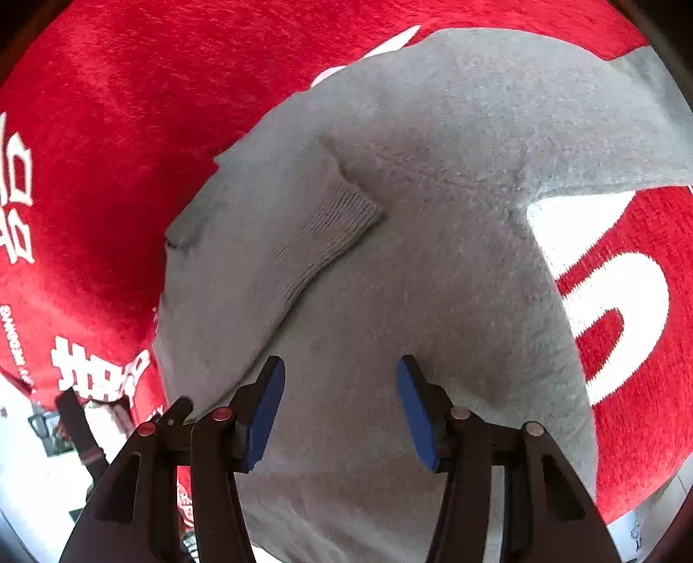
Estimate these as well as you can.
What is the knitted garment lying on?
It is lying on red fabric printed with white characters.

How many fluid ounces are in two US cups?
16 fluid ounces.

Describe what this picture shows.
A grey knitted garment with a ribbed cuff is spread over red fabric with white lettering, with a pair of black gripper jaws with blue pads in front of it.

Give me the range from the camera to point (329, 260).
About 16.6 cm.

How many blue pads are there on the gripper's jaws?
Two blue pads.

